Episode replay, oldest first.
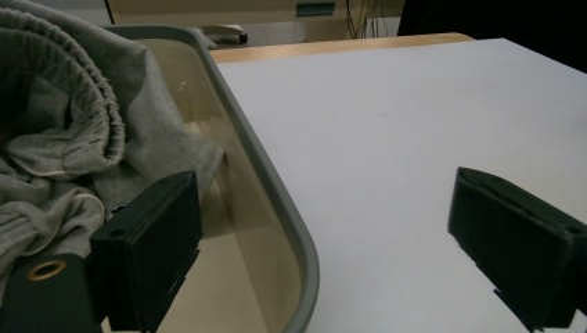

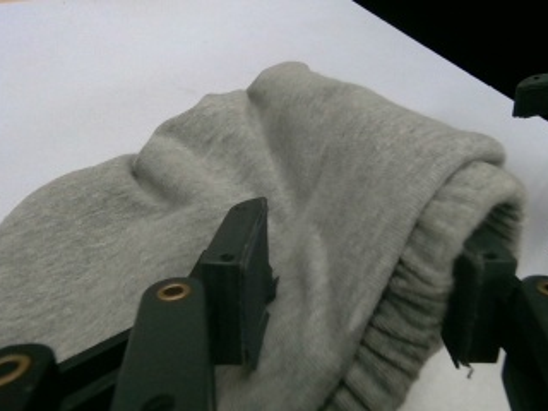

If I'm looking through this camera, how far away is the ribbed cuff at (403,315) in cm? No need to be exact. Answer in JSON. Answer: {"answer_cm": 8}
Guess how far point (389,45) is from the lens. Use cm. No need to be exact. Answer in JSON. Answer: {"answer_cm": 38}
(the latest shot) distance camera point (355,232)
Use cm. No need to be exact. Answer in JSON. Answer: {"answer_cm": 9}
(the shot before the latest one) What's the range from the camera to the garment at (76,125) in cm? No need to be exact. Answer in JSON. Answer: {"answer_cm": 18}
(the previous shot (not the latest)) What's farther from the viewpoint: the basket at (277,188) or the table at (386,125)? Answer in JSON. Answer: {"answer": "table"}
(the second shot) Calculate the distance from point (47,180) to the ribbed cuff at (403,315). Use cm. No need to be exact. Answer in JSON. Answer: {"answer_cm": 19}
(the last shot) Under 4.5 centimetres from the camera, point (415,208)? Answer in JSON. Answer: {"answer": false}
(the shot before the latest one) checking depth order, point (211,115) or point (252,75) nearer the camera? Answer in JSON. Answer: {"answer": "point (211,115)"}
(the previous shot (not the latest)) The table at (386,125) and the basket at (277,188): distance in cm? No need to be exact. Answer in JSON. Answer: {"answer_cm": 24}
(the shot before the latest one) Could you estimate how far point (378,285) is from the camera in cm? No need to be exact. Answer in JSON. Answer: {"answer_cm": 19}
